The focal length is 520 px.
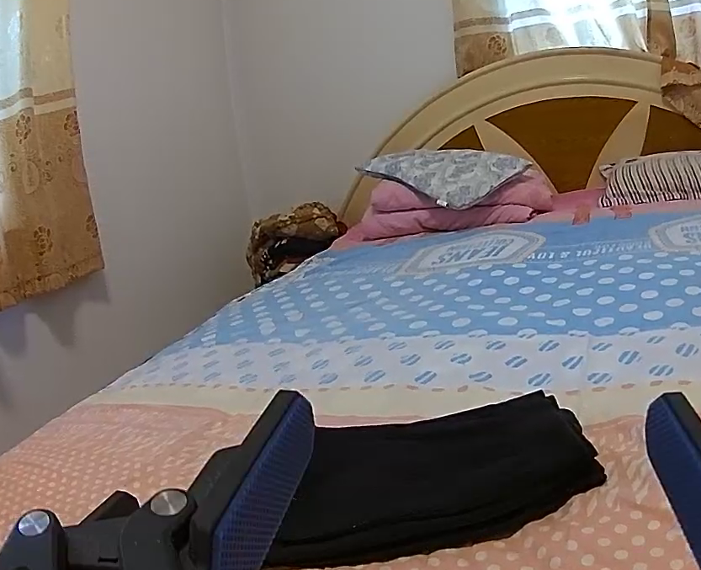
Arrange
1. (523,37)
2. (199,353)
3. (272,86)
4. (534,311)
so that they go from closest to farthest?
(534,311)
(199,353)
(523,37)
(272,86)

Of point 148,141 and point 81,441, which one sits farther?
point 148,141

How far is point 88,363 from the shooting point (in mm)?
1580

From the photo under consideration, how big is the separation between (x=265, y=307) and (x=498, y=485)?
0.83 meters

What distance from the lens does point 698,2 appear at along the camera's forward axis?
1.38 m

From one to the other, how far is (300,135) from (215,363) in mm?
1583

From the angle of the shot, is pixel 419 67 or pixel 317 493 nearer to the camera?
pixel 317 493

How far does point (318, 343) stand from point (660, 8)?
167.8 cm

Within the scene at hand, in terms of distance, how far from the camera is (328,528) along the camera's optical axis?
15.21 inches

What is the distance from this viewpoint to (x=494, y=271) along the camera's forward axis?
1.03m

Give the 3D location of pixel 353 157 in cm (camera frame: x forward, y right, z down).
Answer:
(216.4, 0.1, -53.3)

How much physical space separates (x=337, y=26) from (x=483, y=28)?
643mm

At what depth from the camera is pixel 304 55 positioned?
7.019ft

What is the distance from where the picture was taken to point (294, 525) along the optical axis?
1.314ft

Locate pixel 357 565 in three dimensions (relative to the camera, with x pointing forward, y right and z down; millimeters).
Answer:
(374, -6, 222)

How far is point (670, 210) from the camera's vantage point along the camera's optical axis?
122.4cm

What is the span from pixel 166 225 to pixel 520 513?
1833 millimetres

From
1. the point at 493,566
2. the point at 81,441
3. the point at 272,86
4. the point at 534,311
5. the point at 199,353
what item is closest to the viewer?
the point at 493,566

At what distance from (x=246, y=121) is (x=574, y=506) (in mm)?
2282

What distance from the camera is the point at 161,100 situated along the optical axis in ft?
6.30

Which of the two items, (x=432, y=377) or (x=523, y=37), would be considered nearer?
(x=432, y=377)

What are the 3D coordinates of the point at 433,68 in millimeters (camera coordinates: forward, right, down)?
(1931, 304, -861)

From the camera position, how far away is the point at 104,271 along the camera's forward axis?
167.5 cm
